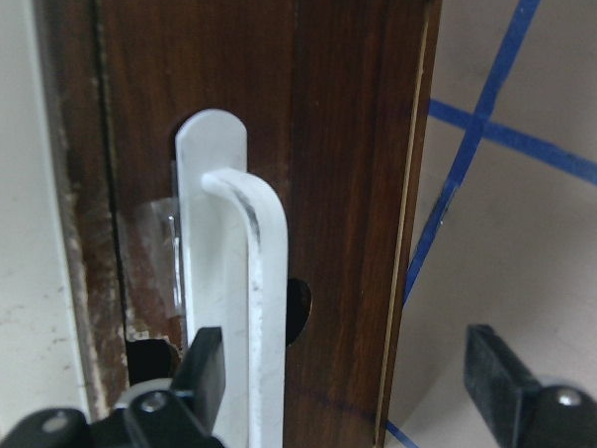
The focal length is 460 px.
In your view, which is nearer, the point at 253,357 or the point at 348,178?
the point at 253,357

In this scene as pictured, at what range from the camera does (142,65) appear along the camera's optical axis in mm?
145

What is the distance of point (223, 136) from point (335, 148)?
0.072 metres

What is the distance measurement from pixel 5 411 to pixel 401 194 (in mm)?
217

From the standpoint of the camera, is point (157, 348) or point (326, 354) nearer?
point (157, 348)

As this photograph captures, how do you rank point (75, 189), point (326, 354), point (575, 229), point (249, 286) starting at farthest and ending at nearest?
point (326, 354) → point (575, 229) → point (249, 286) → point (75, 189)

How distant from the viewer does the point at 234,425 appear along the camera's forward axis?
0.212 metres

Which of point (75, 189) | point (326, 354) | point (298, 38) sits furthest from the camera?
point (326, 354)

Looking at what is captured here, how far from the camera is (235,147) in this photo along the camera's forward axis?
0.567 ft

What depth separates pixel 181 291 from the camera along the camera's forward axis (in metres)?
0.177

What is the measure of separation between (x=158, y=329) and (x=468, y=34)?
0.706ft

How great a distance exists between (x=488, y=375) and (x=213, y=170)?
11.2 cm

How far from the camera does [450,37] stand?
0.254 meters

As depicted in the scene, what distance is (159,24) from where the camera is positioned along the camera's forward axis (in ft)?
0.477

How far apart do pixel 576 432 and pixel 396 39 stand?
0.203m

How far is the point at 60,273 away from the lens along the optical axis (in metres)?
0.149

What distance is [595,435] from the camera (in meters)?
0.085

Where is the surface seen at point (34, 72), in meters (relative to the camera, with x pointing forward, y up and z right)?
(0.128, 0.041, -0.072)

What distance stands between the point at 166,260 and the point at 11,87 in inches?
2.84

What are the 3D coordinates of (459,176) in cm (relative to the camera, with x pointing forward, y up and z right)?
(26.9, 2.8, 9.4)

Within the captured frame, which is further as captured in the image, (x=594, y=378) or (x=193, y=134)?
(x=594, y=378)

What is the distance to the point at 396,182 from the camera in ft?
0.889

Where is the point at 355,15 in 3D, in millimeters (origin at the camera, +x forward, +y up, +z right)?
(210, 95, 26)
